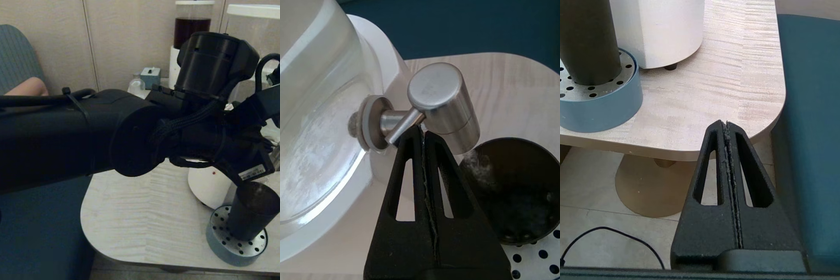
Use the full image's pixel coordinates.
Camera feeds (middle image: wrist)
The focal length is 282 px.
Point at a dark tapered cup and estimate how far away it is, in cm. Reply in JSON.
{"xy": [526, 191], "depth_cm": 19.4}
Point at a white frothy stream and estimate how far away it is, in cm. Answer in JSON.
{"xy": [478, 165], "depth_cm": 21.1}
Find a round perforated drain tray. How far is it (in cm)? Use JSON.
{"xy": [553, 256], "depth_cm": 26.2}
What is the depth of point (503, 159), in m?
0.204
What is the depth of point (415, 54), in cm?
95.7
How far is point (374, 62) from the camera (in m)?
0.183
